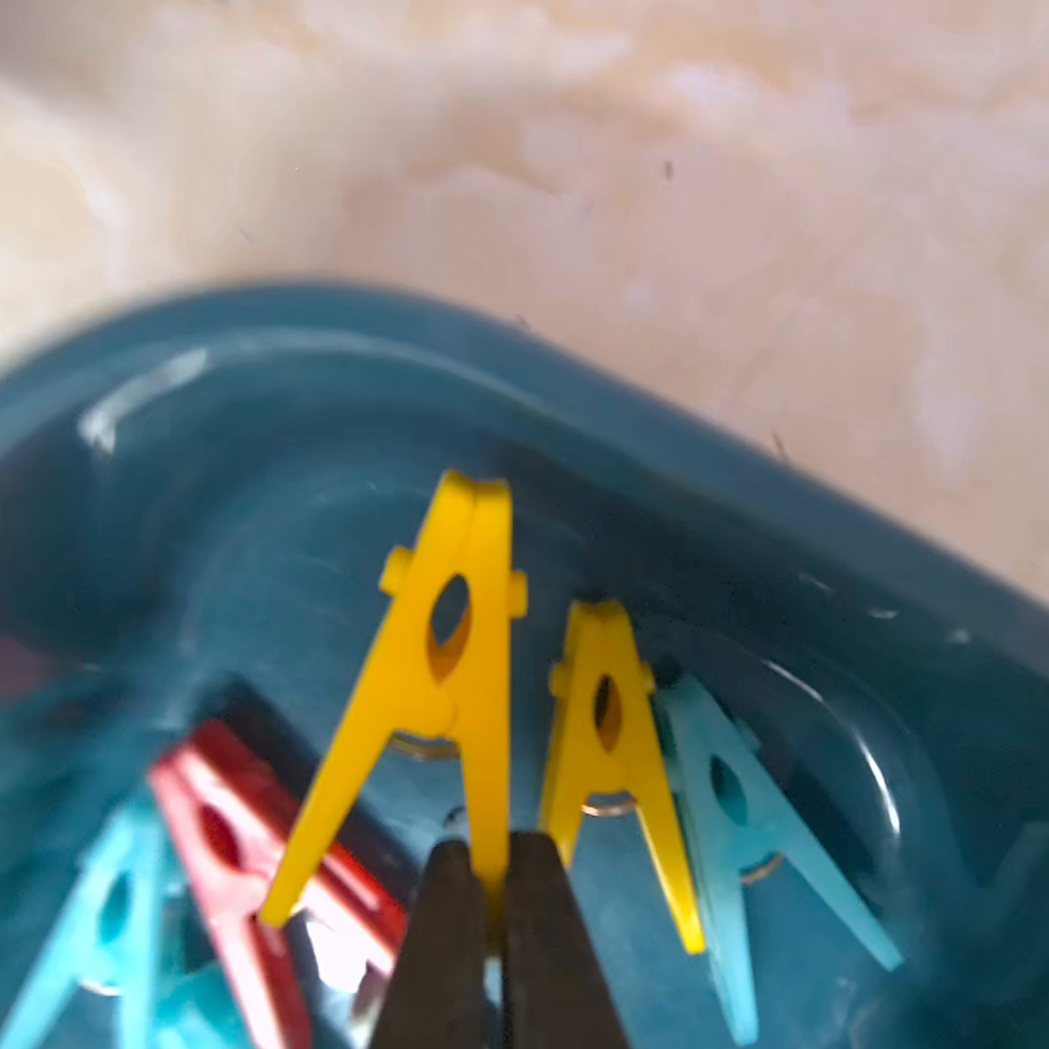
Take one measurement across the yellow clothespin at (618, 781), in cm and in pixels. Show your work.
Physical size ≈ 2.1 cm
Endpoints: (543, 797), (666, 772)
Size in pixels = √((666 − 543)² + (797 − 772)²) = 126 px
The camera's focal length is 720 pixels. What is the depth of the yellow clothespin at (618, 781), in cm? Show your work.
Depth = focal length × physical size / size in pixels = 720 × 2.1 / 126 = 12.0 cm
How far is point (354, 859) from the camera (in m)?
0.128
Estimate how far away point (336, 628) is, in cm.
12.7
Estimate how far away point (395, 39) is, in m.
0.132
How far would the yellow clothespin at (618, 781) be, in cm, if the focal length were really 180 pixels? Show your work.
Depth = focal length × physical size / size in pixels = 180 × 2.1 / 126 = 3.0 cm
